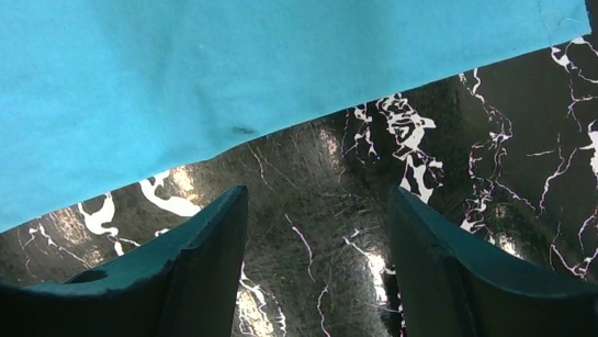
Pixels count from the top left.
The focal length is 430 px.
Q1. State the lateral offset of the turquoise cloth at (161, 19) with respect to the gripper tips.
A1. left by 72 mm

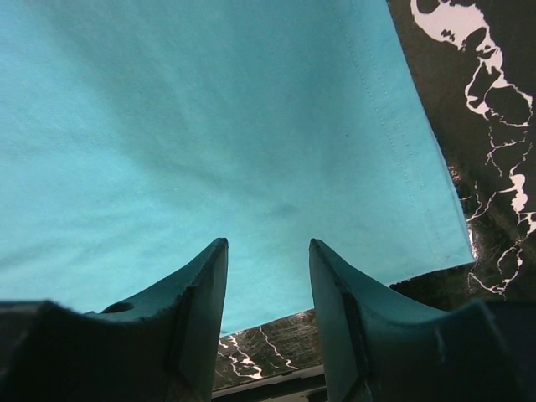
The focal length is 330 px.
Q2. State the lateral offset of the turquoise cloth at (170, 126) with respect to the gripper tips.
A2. left by 44 mm

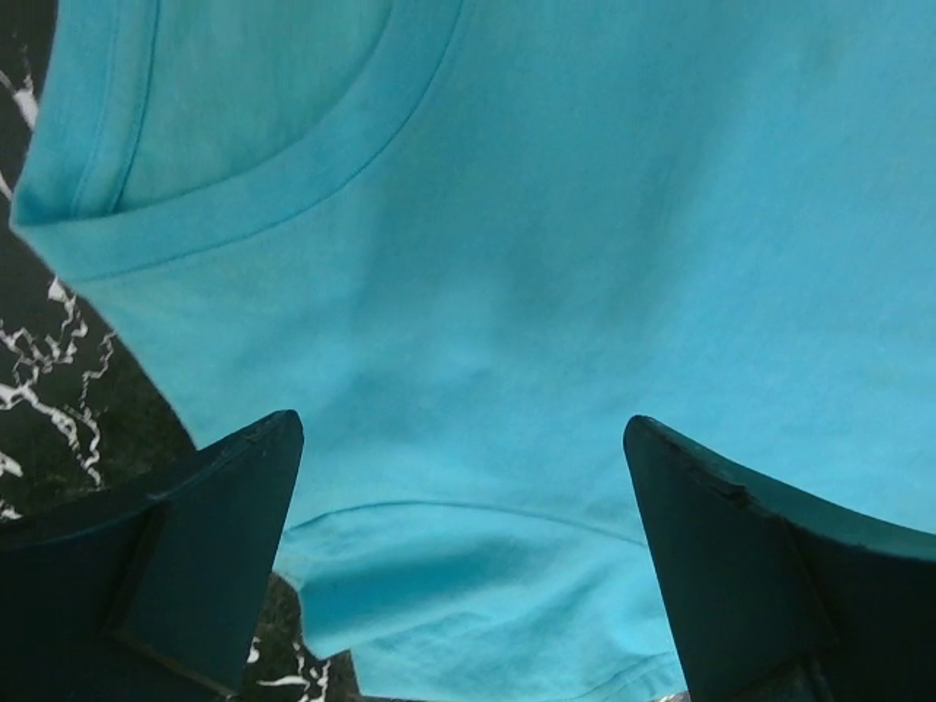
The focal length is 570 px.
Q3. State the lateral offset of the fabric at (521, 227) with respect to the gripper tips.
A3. right by 16 mm

